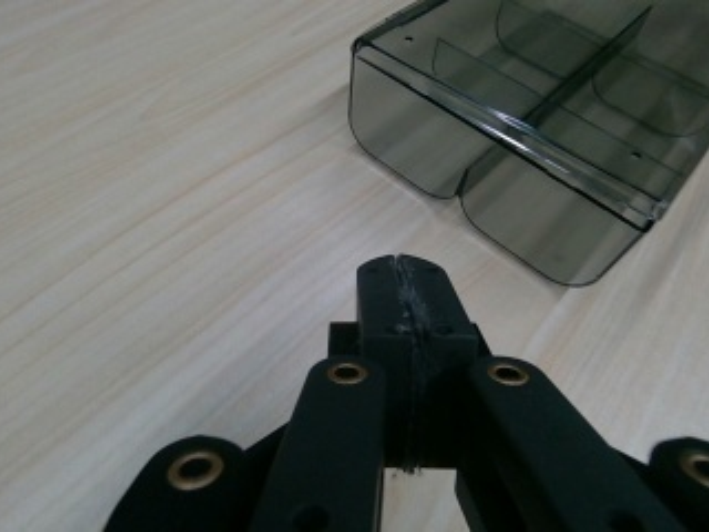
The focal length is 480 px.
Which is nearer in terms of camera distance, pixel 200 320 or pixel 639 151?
pixel 200 320

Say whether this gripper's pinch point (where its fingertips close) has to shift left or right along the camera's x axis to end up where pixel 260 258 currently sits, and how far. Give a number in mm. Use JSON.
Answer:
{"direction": "left", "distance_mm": 46}

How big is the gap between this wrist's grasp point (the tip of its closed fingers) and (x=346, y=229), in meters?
0.085

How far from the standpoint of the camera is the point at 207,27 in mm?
267

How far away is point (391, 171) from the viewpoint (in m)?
0.215

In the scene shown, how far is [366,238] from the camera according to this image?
19.3 centimetres

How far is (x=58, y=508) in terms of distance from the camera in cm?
13.4

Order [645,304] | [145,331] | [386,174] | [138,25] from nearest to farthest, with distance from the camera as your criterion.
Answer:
[145,331], [645,304], [386,174], [138,25]

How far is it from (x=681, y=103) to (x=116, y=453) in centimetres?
30.2

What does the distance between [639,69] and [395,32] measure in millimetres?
158

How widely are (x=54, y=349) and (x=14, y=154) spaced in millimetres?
101

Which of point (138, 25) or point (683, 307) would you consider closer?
point (683, 307)

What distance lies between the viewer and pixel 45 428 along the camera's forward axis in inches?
5.70

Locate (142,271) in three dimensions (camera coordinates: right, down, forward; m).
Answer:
(-0.078, 0.002, 0.178)

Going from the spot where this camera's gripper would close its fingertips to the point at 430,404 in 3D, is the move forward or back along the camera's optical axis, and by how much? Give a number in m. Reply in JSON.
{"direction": "back", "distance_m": 0.035}

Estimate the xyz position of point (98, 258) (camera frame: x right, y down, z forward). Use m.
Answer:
(-0.096, -0.003, 0.179)

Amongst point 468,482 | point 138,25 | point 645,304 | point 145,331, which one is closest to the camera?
point 468,482

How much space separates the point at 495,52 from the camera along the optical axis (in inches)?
10.33

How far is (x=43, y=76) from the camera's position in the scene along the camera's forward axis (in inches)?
9.25

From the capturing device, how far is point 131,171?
0.205 m

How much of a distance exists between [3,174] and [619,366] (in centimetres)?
25.3

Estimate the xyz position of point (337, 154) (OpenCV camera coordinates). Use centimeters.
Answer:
(-0.8, -5.1, 21.9)

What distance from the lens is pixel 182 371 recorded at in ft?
0.518

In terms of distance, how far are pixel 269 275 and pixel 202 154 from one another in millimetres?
72

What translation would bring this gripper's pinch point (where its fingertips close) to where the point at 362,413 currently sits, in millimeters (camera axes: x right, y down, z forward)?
(-9, 12, -50)

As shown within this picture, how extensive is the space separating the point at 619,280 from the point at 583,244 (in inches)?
1.42

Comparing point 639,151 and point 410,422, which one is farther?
point 639,151
